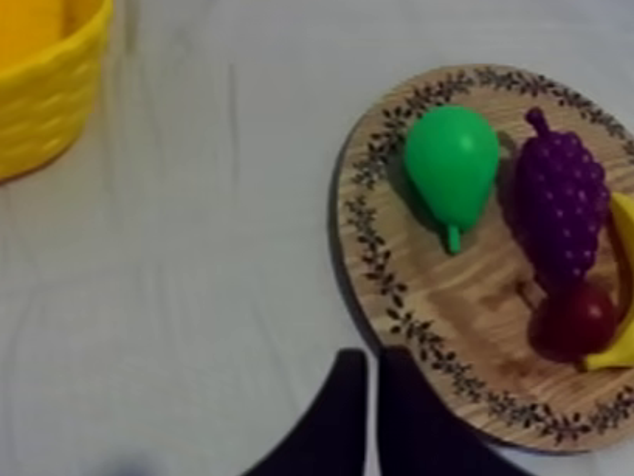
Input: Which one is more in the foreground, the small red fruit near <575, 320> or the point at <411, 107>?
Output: The small red fruit near <575, 320>
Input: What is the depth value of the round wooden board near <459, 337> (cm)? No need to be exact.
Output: 40 cm
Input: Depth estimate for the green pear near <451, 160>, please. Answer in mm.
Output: 398 mm
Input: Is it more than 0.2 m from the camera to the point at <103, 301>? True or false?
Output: True
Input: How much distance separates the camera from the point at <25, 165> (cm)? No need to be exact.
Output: 39 cm
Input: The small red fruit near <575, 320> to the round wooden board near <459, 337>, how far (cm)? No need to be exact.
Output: 8 cm
